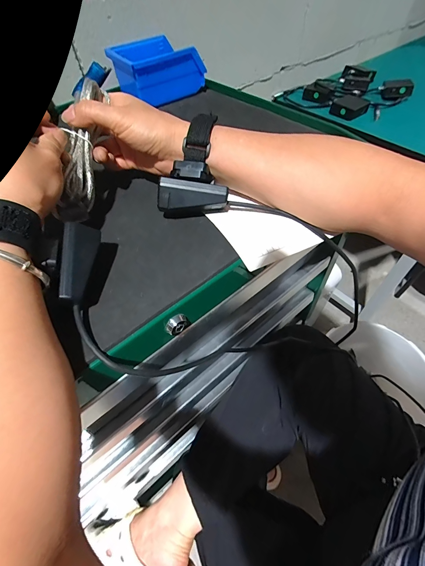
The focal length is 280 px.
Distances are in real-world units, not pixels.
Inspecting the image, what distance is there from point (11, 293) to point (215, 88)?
0.532 meters

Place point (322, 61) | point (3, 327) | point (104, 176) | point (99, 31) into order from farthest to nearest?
point (322, 61) → point (99, 31) → point (104, 176) → point (3, 327)

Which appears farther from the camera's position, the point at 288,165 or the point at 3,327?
the point at 288,165

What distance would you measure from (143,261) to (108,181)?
14.4cm

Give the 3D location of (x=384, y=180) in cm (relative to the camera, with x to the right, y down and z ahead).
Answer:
(15.2, -9.0, 24.7)

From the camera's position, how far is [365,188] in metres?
0.251

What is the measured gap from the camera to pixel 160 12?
1.763 ft

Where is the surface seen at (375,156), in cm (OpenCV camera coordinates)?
(14.6, -11.4, 25.2)

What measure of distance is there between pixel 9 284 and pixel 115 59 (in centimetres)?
47.8

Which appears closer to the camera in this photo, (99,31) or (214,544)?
(214,544)

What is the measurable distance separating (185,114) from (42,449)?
50.4 cm

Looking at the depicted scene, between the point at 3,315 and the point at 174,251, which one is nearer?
the point at 3,315

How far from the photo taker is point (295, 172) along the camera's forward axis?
262 millimetres

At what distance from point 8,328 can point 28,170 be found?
0.122 metres

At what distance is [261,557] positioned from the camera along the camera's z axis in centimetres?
38.7

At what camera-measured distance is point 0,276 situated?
17.5cm

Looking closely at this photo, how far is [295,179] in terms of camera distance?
10.31 inches

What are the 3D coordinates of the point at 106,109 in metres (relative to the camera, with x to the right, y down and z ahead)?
(-0.102, -0.168, 0.270)

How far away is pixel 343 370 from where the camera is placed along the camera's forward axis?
1.399 feet

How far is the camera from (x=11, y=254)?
0.607 ft

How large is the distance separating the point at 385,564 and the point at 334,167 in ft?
1.018

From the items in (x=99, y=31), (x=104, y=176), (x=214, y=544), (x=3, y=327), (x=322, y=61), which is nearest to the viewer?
(x=3, y=327)

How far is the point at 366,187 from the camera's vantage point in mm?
250
